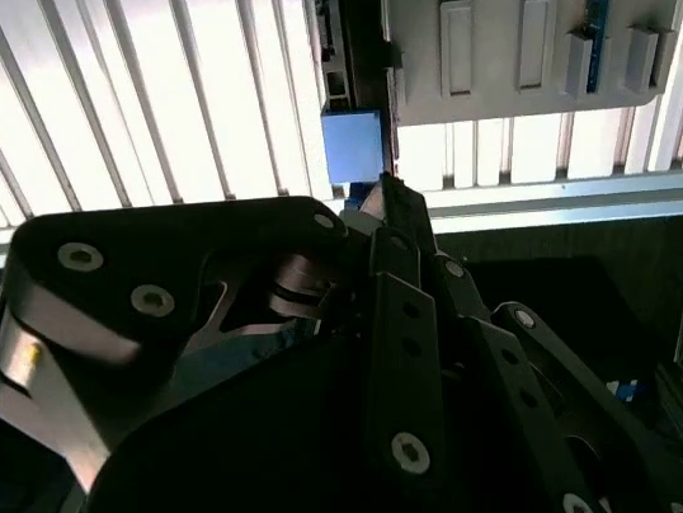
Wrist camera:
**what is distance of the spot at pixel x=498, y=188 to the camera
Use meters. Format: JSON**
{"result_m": 0.354}

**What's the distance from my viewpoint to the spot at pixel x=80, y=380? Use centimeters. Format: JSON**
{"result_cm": 7.7}

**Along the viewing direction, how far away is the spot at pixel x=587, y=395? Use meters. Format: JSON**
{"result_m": 0.103}

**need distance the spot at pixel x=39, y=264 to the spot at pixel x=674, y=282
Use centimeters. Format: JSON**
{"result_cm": 161.0}

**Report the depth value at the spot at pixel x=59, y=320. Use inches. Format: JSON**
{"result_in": 2.9}

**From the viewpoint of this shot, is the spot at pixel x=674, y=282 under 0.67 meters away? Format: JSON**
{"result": false}

